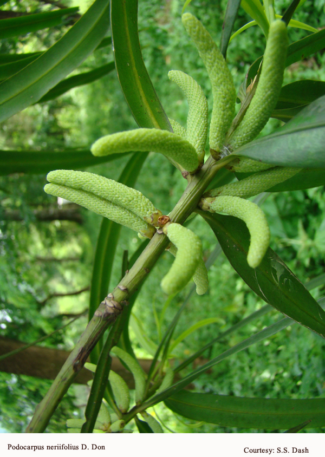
(1) Is the spot at (122, 200) less than 6.4 cm out from the lens? Return a boolean.
Solution: False
(2) How far away from the viewer does the elongated yellow-green cone at (216, 80) sit?
Solution: 9.7 cm.
(3) Report the point-to-point distance between the green stem at (121, 295) and the spot at (236, 260).
Solution: 3.8 cm.
(4) How far from the camera would you say the green stem at (121, 295) is?
Solution: 10.8 cm.
(5) Tell me how far into the scene the spot at (222, 232) sits, measured from the camera.
Solution: 12.1 cm.
(6) Is the spot at (135, 97) less than 7 cm out from the lens? Return a boolean.
Solution: False
(7) is the spot at (236, 260) further away than 5.9 cm from cam
Return a boolean.
Solution: True
